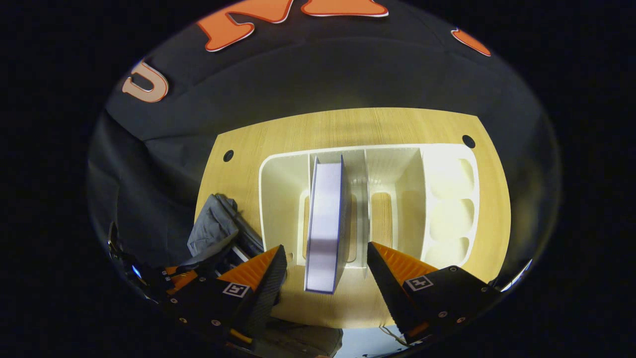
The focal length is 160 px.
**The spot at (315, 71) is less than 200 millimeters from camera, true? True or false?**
false

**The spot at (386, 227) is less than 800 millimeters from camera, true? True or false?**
true

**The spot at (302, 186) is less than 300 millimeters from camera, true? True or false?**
false

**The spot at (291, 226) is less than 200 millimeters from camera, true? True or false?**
false

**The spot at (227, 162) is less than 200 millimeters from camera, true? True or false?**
false

